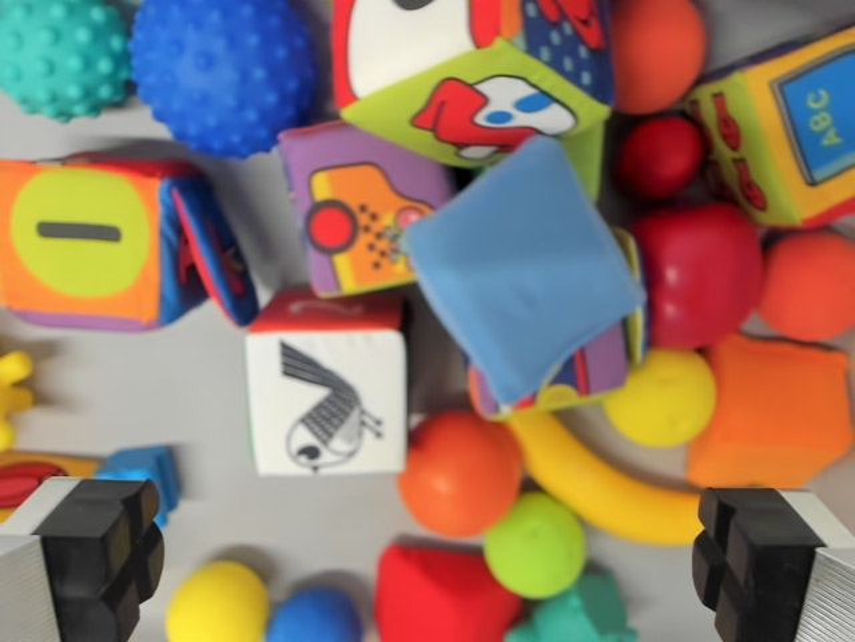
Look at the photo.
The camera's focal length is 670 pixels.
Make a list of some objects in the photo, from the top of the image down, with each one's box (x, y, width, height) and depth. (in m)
1. teal spiky ball: [0, 0, 130, 122], 0.314 m
2. orange ball: [612, 0, 95, 114], 0.319 m
3. blue spiky ball: [131, 0, 186, 158], 0.297 m
4. blue fabric cube: [406, 136, 239, 268], 0.272 m
5. red toy apple: [633, 203, 130, 146], 0.333 m
6. orange ball: [759, 231, 96, 110], 0.355 m
7. white bird print cube: [246, 290, 161, 186], 0.337 m
8. orange fabric cube: [687, 336, 165, 152], 0.382 m
9. yellow ball: [604, 349, 112, 99], 0.367 m
10. yellow toy banana: [0, 352, 33, 100], 0.380 m
11. orange ball: [398, 411, 124, 127], 0.368 m
12. yellow toy banana: [508, 411, 195, 135], 0.406 m
13. lime green ball: [485, 492, 100, 107], 0.391 m
14. red block: [375, 546, 147, 96], 0.414 m
15. yellow ball: [166, 562, 104, 80], 0.406 m

